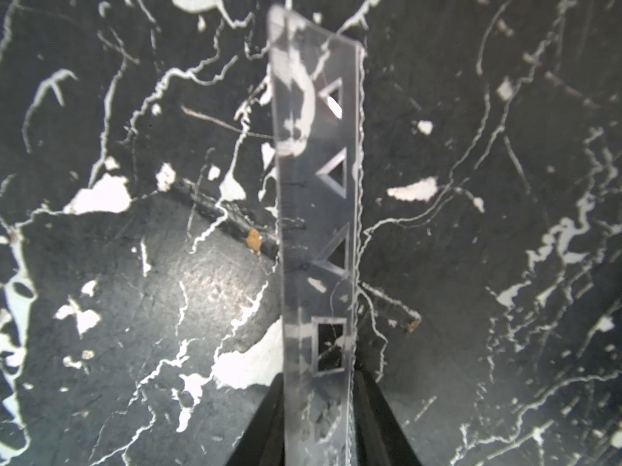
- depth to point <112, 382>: 10.2 cm.
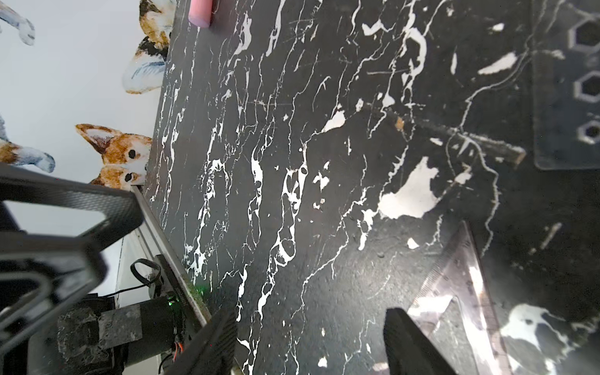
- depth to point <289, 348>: 22.3 cm.
